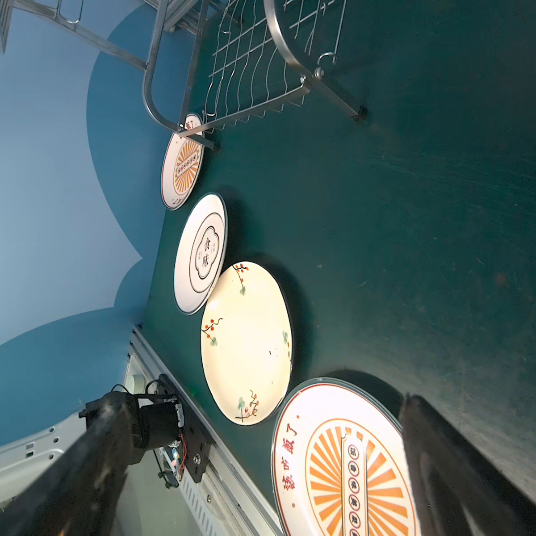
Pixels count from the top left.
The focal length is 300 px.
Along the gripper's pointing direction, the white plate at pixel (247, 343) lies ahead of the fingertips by 25 centimetres.
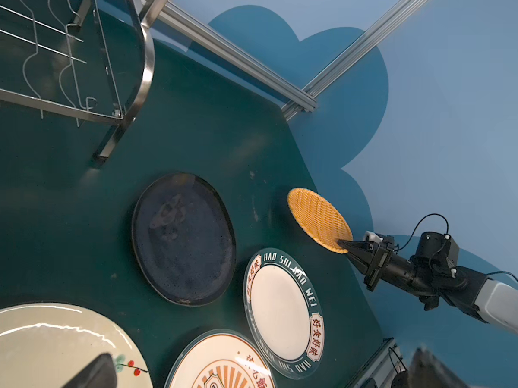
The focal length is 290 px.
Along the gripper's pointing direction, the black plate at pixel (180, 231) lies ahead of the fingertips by 28 centimetres.
